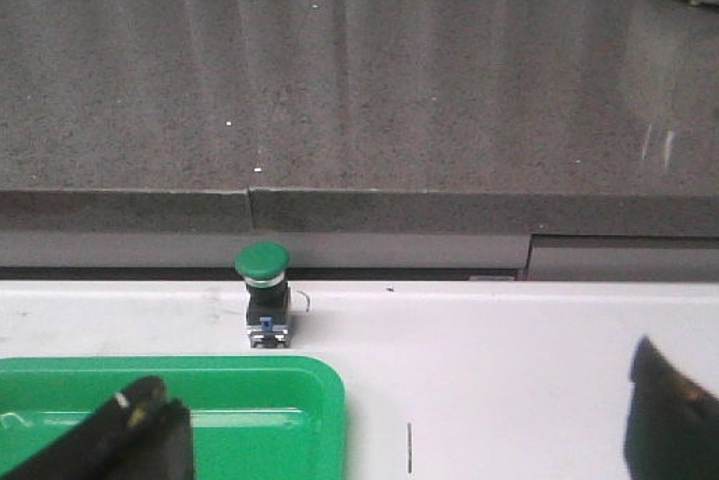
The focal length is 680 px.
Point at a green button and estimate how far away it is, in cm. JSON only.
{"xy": [262, 262], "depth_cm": 48.7}
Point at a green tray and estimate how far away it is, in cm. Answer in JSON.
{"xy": [269, 412], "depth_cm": 47.0}
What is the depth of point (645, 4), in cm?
89.6
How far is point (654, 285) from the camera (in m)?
0.582
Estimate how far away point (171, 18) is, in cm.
82.7
